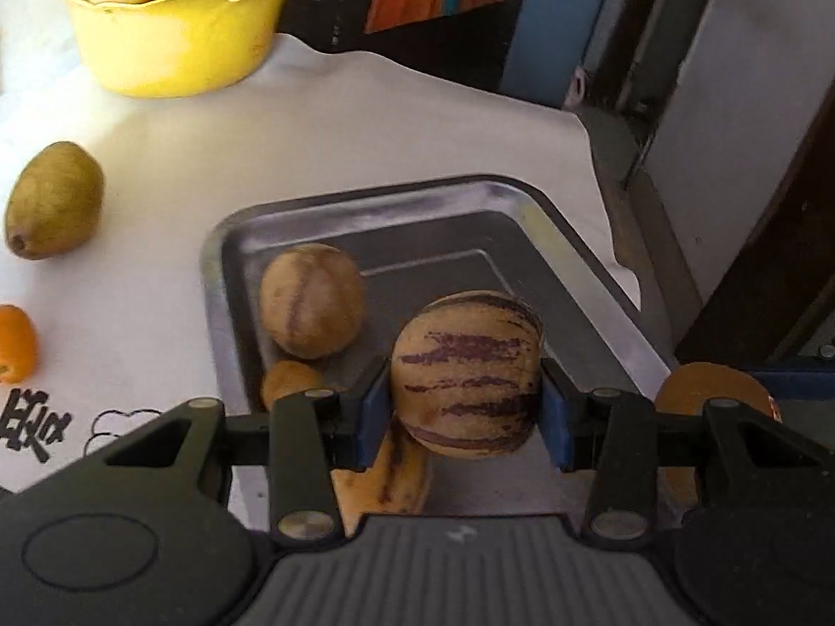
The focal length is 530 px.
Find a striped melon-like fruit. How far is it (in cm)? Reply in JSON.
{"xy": [467, 374], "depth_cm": 12.9}
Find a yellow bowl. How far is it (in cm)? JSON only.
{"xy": [178, 31], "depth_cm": 30.6}
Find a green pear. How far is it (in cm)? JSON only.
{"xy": [54, 200], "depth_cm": 20.5}
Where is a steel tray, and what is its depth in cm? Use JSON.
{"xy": [530, 211], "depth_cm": 32.3}
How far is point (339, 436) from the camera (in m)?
0.101
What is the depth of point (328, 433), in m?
0.101
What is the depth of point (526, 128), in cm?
46.4
